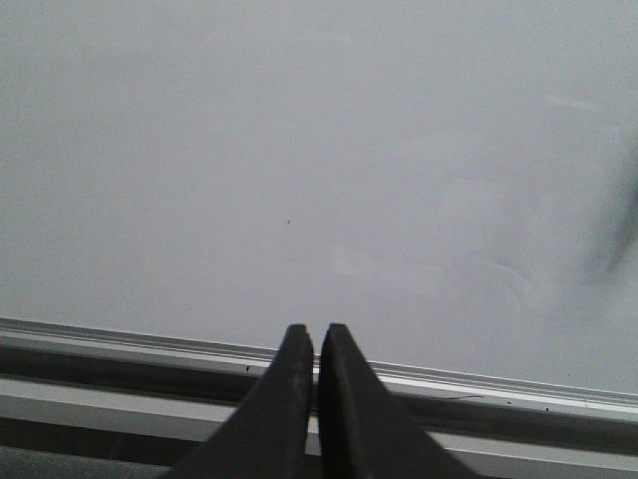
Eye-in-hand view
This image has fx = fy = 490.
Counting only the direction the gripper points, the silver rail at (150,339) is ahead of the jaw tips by 162 millimetres.
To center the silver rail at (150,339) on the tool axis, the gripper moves 101 millimetres to the left and 103 millimetres down.
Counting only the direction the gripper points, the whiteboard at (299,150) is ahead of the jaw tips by 163 millimetres.
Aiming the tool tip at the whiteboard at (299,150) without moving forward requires 8 millimetres to the left and 14 millimetres up.
